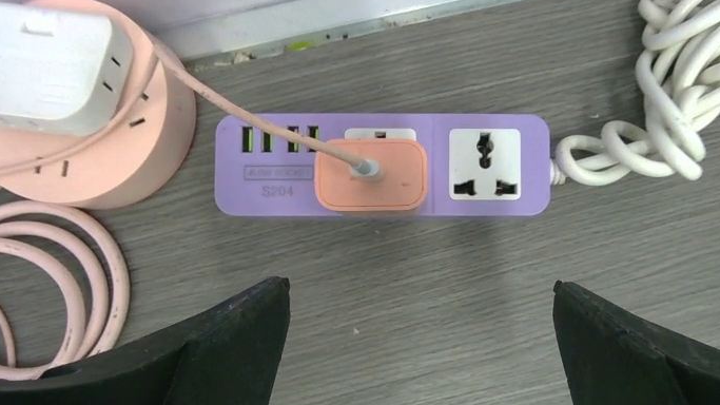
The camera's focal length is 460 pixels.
Quick check: the purple power strip or the orange plug, which is closer to the claw? Tell me briefly.

The orange plug is nearer.

My fingers vs the pink adapter at column 103, row 170: how far apart, left to right? Tell me briefly.

0.149 m left or so.

Along the gripper's axis, how far is the pink adapter at column 103, row 170 ahead of the jaws? Tell me briefly.

It's 0.075 m.

